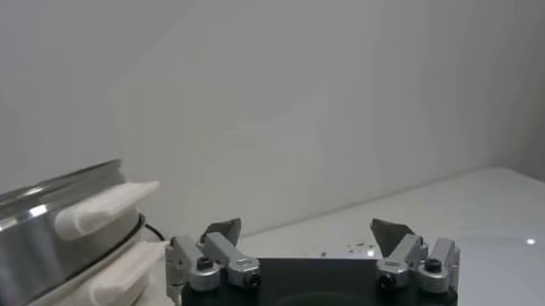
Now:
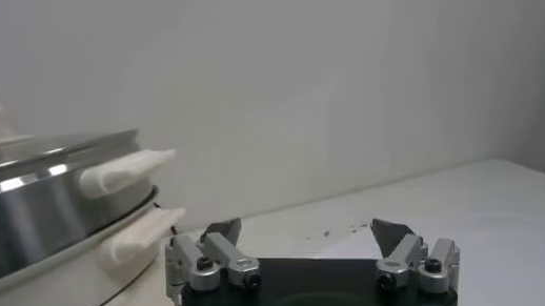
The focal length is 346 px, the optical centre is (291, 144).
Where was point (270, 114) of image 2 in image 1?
[264, 131]
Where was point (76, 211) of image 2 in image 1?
[56, 253]
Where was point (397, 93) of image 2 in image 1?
[390, 105]
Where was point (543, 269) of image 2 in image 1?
[539, 292]
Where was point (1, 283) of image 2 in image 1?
out of view
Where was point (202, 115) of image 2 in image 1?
[196, 134]
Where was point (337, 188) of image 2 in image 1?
[334, 203]
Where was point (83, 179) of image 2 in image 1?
[59, 221]
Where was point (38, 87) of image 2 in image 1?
[33, 113]
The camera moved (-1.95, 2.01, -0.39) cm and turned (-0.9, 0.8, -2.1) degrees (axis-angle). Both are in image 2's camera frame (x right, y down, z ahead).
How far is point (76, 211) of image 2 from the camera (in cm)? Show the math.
Match in image 1: (56, 253)
Lens distortion: small
With the camera's turn undone = (56, 253) rotated by (0.9, -0.8, 2.1) degrees = (46, 239)
Shift in x = 46 - 76 = -30 px
Pixels from centre = 46 - 291 = -245 px
Depth = (focal length × move right - pixels from centre × move ahead) / shift = (346 × (-1.95) - (-245) × (-0.39)) / (-30) = (-674.7 - 95.55) / (-30) = -770.25 / (-30) = 25.7 cm
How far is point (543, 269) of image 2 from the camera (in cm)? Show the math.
Match in image 1: (539, 292)
Lens distortion: small
With the camera's turn undone = (539, 292) rotated by (0.9, -0.8, 2.1) degrees = (525, 293)
Shift in y = 293 - 269 = 24 px
Pixels from centre = 293 - 144 = 149 px
Depth = (focal length × move down - pixels from centre × move ahead) / shift = (346 × 2.01 - 149 × (-0.39)) / 24 = (695.46 - (-58.11)) / 24 = 753.57 / 24 = 31.4 cm
